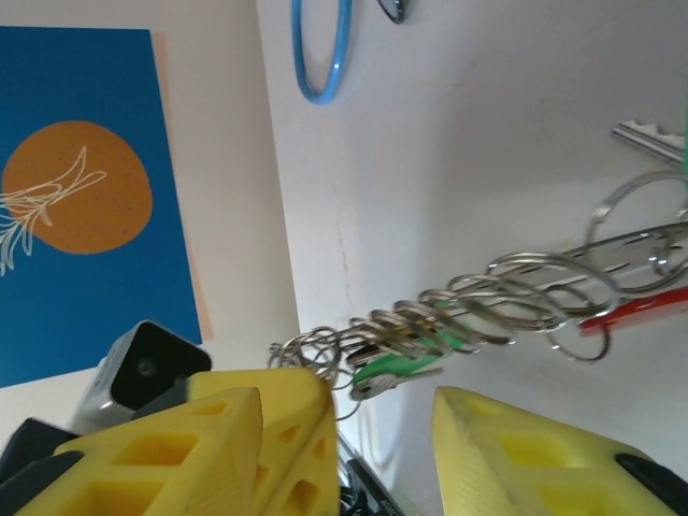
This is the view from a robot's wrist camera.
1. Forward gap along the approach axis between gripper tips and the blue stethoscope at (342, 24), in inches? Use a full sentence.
Ignoring sideways offset, the blue stethoscope at (342, 24) is ahead of the fingertips along the gripper's pointing direction by 9.4 inches.
